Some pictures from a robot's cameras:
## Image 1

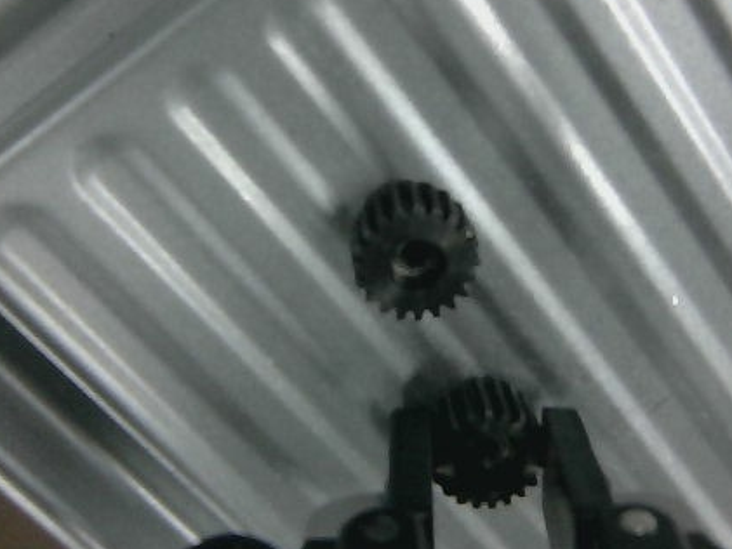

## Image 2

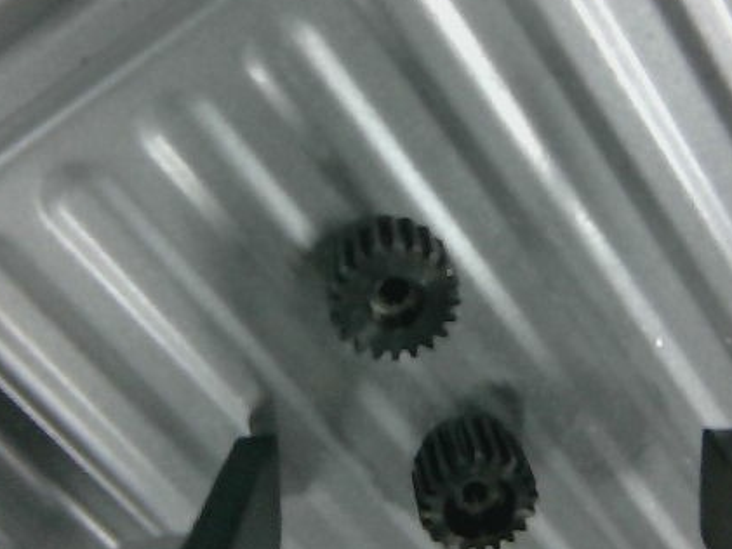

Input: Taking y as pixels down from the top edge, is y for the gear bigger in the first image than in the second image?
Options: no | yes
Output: no
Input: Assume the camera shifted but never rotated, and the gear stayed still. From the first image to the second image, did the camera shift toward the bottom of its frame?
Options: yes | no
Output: no
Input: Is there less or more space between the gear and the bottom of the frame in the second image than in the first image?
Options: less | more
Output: less
